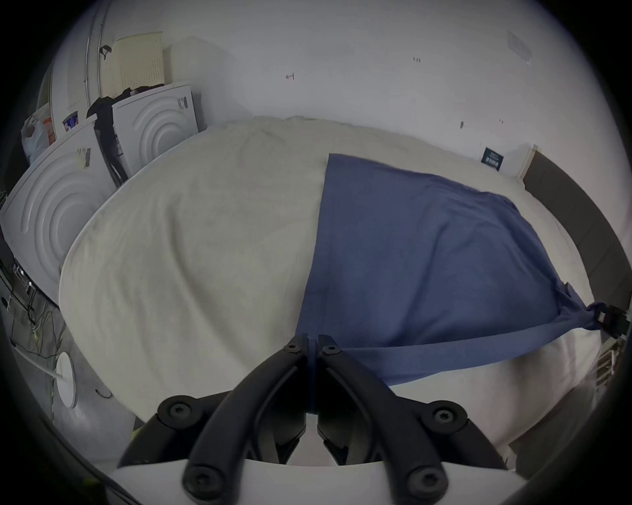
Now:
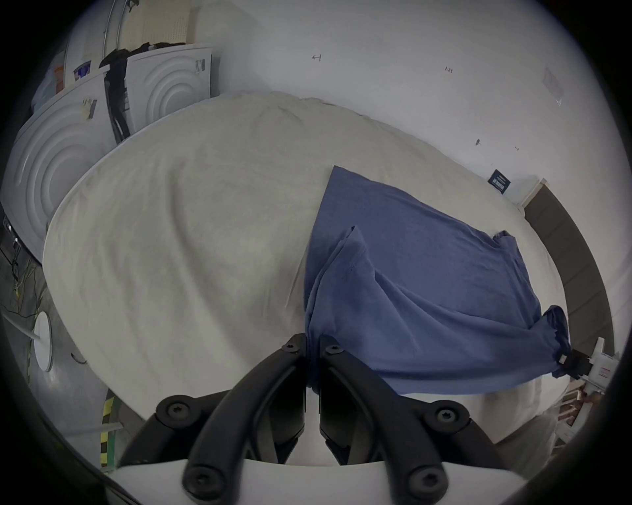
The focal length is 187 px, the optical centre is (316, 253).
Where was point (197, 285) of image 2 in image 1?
[200, 304]
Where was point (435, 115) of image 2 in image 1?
[415, 108]
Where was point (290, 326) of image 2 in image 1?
[287, 331]
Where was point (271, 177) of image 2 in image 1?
[260, 197]
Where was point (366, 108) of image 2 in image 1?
[347, 116]
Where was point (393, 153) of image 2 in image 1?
[378, 153]
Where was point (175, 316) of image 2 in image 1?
[182, 333]
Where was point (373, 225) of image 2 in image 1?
[362, 225]
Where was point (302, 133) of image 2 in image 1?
[286, 151]
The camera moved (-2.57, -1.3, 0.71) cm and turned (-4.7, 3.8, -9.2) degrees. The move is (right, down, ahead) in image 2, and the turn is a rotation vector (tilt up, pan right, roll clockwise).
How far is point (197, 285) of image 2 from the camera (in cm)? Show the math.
Match in image 1: (200, 304)
Lens distortion: too large to triangulate
Estimated depth ≈ 16.4 cm
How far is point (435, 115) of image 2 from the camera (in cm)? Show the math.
Match in image 1: (415, 108)
Lens distortion: too large to triangulate
Estimated depth ≈ 67.8 cm
